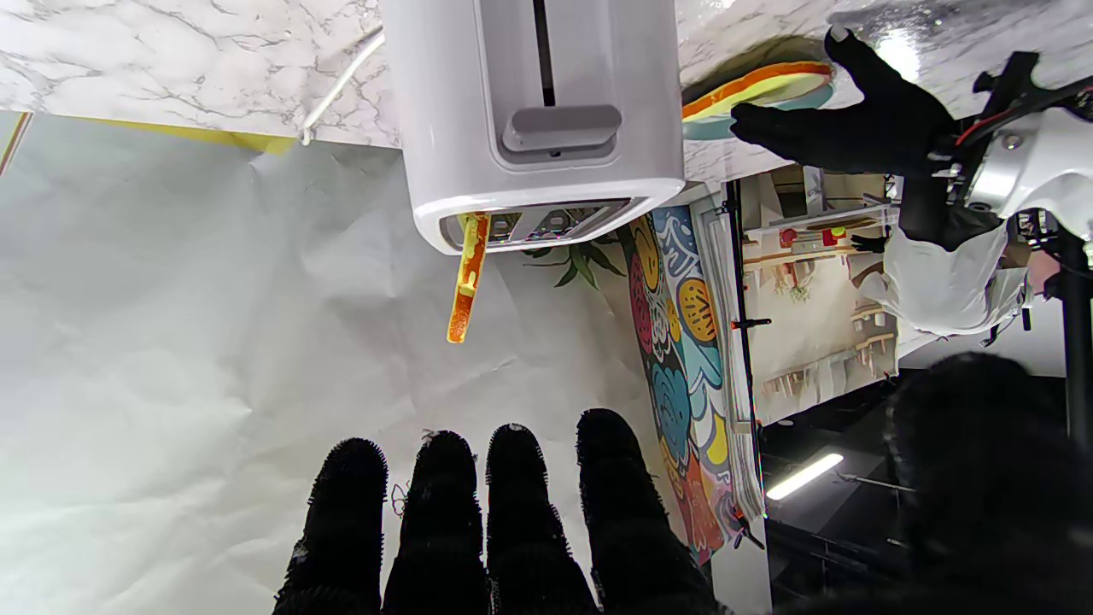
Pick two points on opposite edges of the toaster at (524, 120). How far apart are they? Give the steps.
Real size ≈ 12.3 cm
Opposite edges: (400, 129), (680, 110)
Size in pixels = sqrt((680 - 400)^2 + (129 - 110)^2) = 281 px
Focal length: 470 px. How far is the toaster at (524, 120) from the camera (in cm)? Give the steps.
Distance = focal length * real size / size in pixels = 470 * 12.3 / 281 = 20.6 cm
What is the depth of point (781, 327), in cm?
284.4
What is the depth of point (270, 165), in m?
0.782
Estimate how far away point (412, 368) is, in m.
0.879
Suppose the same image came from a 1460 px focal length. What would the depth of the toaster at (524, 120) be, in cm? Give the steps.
Distance = focal length * real size / size in pixels = 1460 * 12.3 / 281 = 63.9 cm
